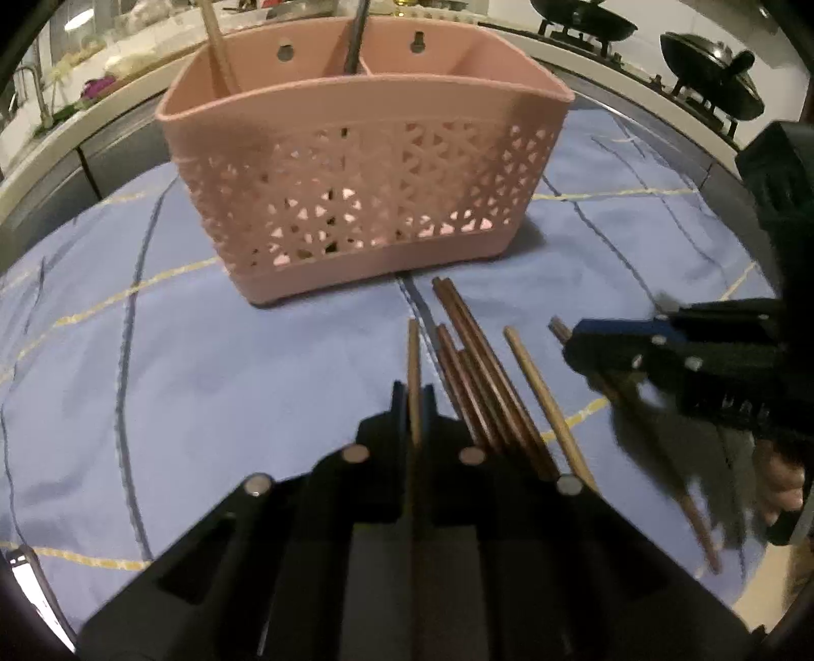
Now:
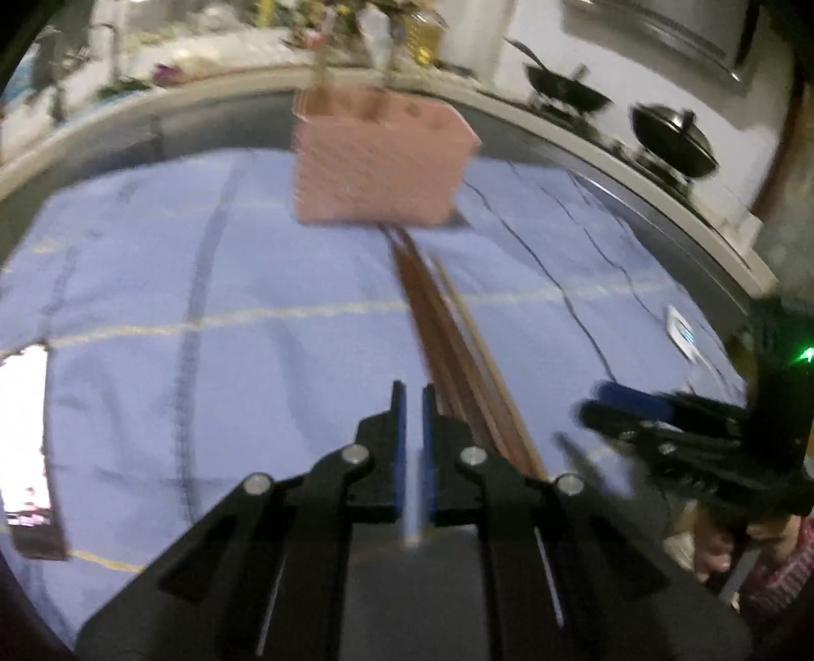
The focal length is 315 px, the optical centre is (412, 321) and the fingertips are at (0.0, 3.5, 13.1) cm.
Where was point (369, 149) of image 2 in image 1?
[341, 128]
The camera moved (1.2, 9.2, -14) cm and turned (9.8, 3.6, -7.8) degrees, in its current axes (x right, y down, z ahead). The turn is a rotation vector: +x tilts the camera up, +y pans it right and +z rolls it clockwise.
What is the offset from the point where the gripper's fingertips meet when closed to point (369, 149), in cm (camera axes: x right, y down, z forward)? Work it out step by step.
Same point in image 1: (341, 128)
Lens distortion: too large to triangulate
Depth ≈ 23.1 cm
Right of the camera ≈ -3.6 cm
Down from the camera ≈ -14.2 cm
Offset = (right, down, depth) - fingertips = (-3.6, -14.2, 23.1) - (0.0, 3.5, 13.1) = (-3.6, -17.7, 10.0) cm
If I closed now, would that point be between the fingertips? no
